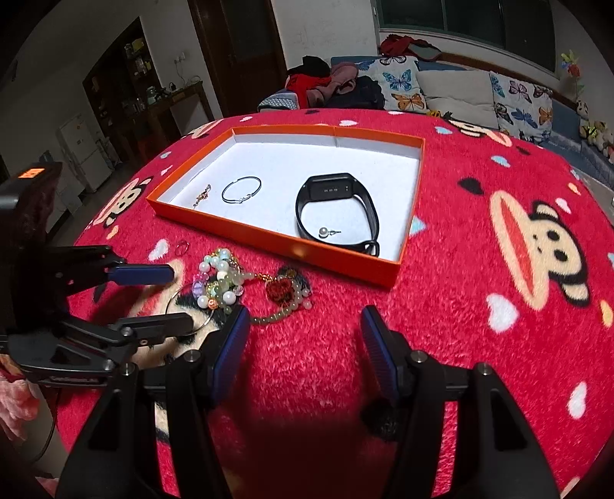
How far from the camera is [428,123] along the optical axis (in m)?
0.327

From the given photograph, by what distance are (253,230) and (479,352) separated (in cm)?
18.3

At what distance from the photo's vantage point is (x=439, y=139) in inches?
11.15

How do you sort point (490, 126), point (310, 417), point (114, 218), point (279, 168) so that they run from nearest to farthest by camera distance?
point (310, 417), point (279, 168), point (114, 218), point (490, 126)

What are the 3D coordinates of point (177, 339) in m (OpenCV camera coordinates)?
(-0.100, 0.069, 0.150)

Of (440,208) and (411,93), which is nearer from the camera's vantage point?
(440,208)

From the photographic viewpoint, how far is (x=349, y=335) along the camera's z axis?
141 millimetres

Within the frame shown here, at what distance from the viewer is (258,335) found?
147mm

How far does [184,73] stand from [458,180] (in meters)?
2.903

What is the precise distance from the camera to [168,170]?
14.59 inches

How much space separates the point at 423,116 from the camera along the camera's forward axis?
1.143ft

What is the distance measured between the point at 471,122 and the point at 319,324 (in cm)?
165.9

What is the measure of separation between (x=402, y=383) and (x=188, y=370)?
73mm

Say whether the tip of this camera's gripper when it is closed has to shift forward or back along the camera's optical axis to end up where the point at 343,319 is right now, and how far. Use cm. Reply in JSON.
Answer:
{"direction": "forward", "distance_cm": 2.0}

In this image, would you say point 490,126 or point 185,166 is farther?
point 490,126

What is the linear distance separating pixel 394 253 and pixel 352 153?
160 mm

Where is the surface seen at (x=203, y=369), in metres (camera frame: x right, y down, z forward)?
(-0.037, 0.042, 0.070)

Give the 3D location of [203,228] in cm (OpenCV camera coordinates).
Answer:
(-10.4, -2.1, 21.8)

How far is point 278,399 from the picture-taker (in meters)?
0.118

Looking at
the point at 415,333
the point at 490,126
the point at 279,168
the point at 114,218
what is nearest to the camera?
the point at 415,333

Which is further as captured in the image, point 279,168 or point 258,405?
point 279,168

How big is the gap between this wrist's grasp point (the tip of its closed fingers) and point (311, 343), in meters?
0.026

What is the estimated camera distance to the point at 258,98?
6.599 ft

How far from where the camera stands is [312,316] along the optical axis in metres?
0.154

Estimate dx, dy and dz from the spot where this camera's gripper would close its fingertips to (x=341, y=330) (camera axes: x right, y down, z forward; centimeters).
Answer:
(2.1, 1.5, 1.5)

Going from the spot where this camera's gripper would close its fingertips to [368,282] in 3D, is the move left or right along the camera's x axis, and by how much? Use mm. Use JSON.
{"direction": "right", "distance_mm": 42}

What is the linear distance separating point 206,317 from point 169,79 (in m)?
3.101
